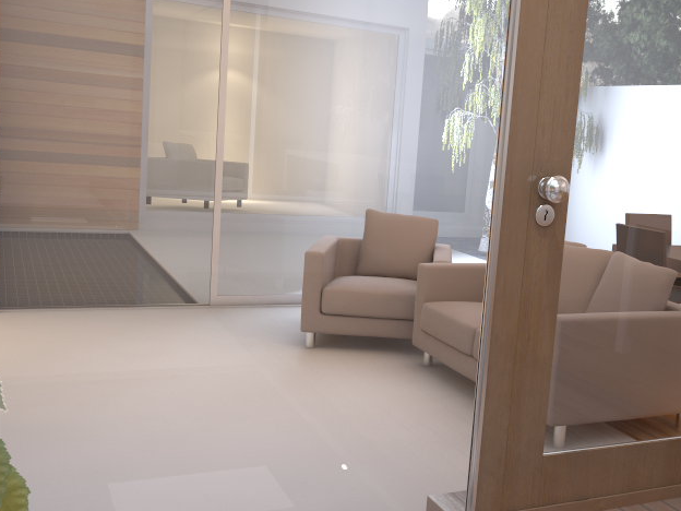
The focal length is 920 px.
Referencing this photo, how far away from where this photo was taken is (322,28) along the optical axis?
2.24 meters

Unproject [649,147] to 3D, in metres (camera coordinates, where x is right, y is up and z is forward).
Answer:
(0.87, 0.32, 2.55)

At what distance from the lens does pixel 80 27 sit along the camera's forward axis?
6.90 feet

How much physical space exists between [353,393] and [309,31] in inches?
34.8

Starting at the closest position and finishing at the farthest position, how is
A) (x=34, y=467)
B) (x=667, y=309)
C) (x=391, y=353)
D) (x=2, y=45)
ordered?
(x=2, y=45) < (x=34, y=467) < (x=391, y=353) < (x=667, y=309)

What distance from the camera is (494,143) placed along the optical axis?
241 centimetres

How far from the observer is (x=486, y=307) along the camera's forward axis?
2464mm

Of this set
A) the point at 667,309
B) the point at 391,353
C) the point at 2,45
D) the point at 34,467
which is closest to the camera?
the point at 2,45

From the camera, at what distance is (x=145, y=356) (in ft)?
7.34

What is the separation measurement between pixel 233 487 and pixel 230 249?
0.57 metres

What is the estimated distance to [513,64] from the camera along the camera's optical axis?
2.38 meters

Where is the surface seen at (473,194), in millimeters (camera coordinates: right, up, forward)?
(339, 159, 2409)

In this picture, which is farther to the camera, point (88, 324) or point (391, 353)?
point (391, 353)

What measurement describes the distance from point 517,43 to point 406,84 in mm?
320

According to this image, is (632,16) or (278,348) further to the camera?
(632,16)

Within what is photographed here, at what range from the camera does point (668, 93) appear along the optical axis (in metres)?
2.55

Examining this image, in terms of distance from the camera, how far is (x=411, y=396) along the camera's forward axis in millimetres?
2444

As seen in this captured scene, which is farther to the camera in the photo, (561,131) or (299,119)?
(561,131)

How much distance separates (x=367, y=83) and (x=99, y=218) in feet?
2.14

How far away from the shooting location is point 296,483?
2.38 m

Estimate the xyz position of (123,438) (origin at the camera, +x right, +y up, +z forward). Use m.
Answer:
(-0.45, -0.41, 2.25)

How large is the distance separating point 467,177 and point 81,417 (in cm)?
103

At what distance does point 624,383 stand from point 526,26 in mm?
1090
